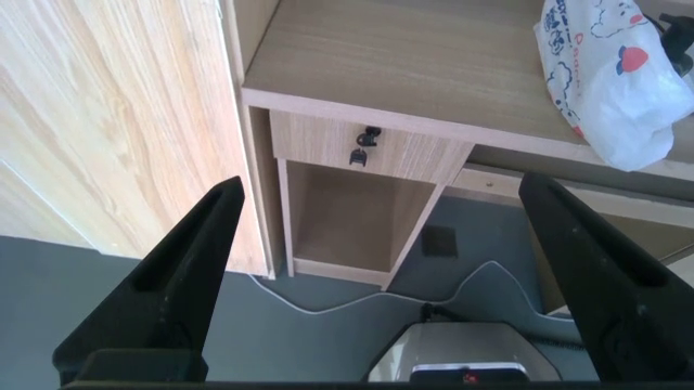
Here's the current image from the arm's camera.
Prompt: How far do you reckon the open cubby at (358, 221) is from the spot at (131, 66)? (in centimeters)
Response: I'd say 70 centimeters.

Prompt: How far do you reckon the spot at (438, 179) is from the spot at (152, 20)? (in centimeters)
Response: I'd say 43 centimeters.

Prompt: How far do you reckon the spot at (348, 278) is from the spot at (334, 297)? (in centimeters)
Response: I'd say 7 centimeters.

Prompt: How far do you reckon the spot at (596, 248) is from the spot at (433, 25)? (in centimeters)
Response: I'd say 57 centimeters.

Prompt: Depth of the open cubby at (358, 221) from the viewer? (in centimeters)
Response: It's roughly 103 centimeters from the lens.

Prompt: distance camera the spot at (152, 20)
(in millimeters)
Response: I'd estimate 388 millimeters.

